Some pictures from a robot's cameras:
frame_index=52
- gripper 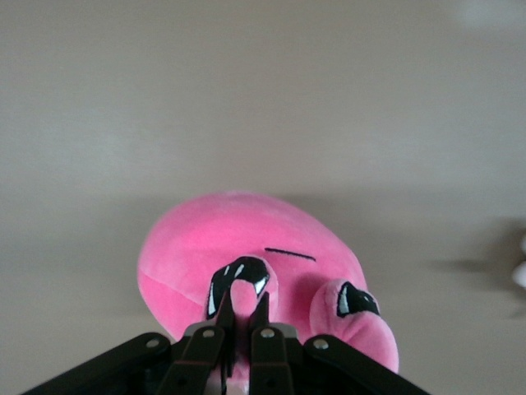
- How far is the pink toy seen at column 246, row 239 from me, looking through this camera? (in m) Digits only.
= 0.23
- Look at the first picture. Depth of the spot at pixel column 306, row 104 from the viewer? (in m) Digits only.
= 0.45
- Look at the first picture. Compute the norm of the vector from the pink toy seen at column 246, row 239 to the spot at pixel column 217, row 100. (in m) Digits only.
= 0.27
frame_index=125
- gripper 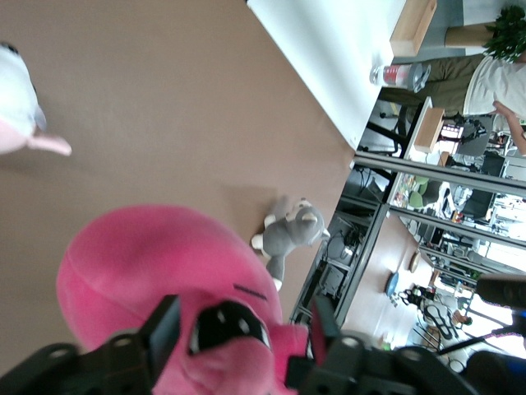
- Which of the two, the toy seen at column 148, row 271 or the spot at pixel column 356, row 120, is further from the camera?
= spot at pixel column 356, row 120
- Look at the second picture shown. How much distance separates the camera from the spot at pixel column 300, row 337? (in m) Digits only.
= 0.20
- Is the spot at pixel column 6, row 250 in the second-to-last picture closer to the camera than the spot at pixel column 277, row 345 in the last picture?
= No
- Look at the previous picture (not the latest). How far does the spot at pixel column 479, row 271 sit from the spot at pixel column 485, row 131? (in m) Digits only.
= 0.22
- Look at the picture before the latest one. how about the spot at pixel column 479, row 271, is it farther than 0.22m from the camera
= Yes
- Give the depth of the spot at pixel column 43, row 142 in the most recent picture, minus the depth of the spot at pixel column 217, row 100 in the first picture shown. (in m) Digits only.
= -0.10
